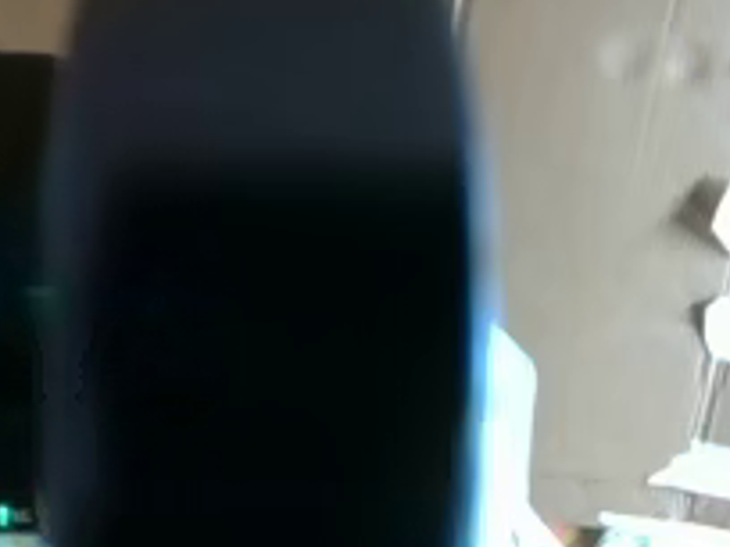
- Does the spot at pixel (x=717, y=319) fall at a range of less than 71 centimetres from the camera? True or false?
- False
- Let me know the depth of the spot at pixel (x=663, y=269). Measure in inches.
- About 44 inches
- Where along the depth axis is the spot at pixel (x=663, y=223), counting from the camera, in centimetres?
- About 110 centimetres
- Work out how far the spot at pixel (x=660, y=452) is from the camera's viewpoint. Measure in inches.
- About 46 inches
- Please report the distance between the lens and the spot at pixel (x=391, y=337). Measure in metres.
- About 0.05 metres
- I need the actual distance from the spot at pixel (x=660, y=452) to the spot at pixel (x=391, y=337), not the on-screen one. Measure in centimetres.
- About 115 centimetres
